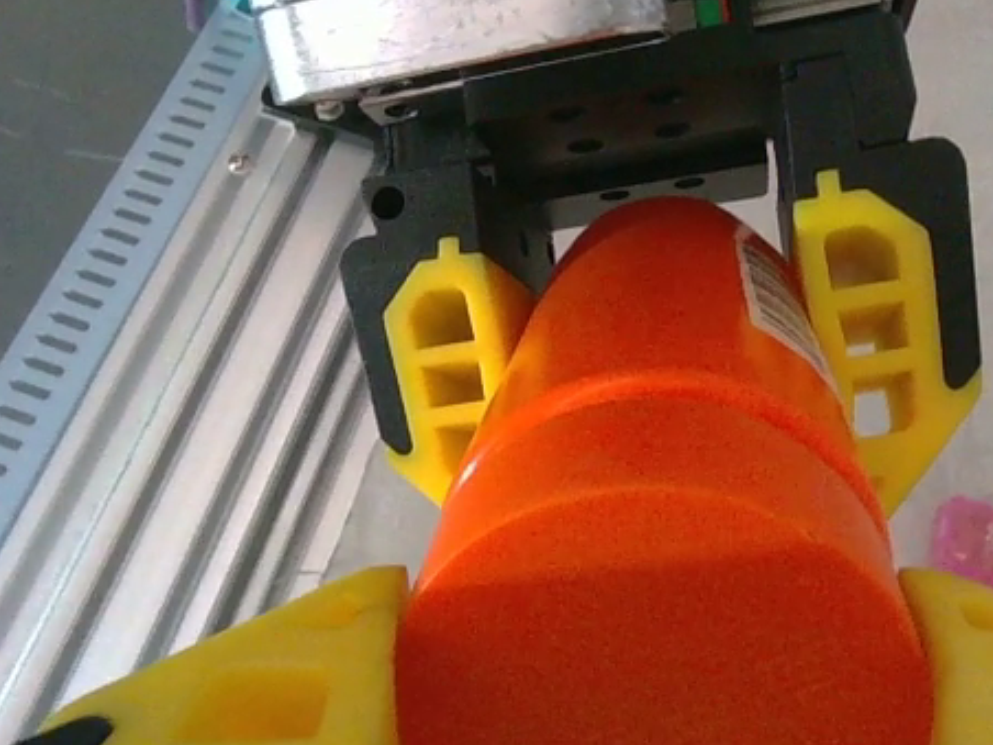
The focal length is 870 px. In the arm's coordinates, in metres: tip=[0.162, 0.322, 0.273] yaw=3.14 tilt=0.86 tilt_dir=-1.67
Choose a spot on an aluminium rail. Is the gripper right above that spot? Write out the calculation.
Aluminium rail: at (124, 343)
Spot straight below the gripper: (585, 627)
Error right in the image ≈ -0.170 m
Error up in the image ≈ 0.125 m
Image right, in the arm's axes = (cos(yaw), sin(yaw)) = (cos(3.14), sin(3.14)) = (-1.000, 0.002)
Image up, in the arm's axes = (-sin(yaw), cos(yaw)) = (-0.002, -1.000)
Move = error right · image right + error up · image up = -0.170 · (-1.000, 0.002) + 0.125 · (-0.002, -1.000) = (0.170, -0.125) m
Goal = tip + move = (0.162, 0.322) + (0.170, -0.125) = (0.332, 0.197) m
Length of the move = √(0.170² + (-0.125)²) = 0.211 m
Lined up (within 0.02 m)? 0.211 ≥ 0.02, so no
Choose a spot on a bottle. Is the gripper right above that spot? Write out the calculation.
Bottle: at (671, 499)
Spot straight below the gripper: (585, 627)
Error right in the image ≈ 0.004 m
Error up in the image ≈ 0.009 m
Image right, in the arm's axes = (cos(yaw), sin(yaw)) = (cos(3.14), sin(3.14)) = (-1.000, 0.002)
Image up, in the arm's axes = (-sin(yaw), cos(yaw)) = (-0.002, -1.000)
Move = error right · image right + error up · image up = 0.004 · (-1.000, 0.002) + 0.009 · (-0.002, -1.000) = (-0.004, -0.009) m
Goal = tip + move = (0.162, 0.322) + (-0.004, -0.009) = (0.158, 0.313) m
Length of the move = √((-0.004)² + (-0.009)²) = 0.010 m
Lined up (within 0.02 m)? 0.010 < 0.02, so yes
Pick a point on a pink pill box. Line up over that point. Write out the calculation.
Pink pill box: at (983, 541)
Spot straight below the gripper: (585, 627)
Error right in the image ≈ 0.186 m
Error up in the image ≈ 0.039 m
Image right, in the arm's axes = (cos(yaw), sin(yaw)) = (cos(3.14), sin(3.14)) = (-1.000, 0.002)
Image up, in the arm's axes = (-sin(yaw), cos(yaw)) = (-0.002, -1.000)
Move = error right · image right + error up · image up = 0.186 · (-1.000, 0.002) + 0.039 · (-0.002, -1.000) = (-0.186, -0.039) m
Goal = tip + move = (0.162, 0.322) + (-0.186, -0.039) = (-0.024, 0.283) m
Length of the move = √((-0.186)² + (-0.039)²) = 0.190 m
Lined up already (within 0.02 m)? 0.190 ≥ 0.02, so no
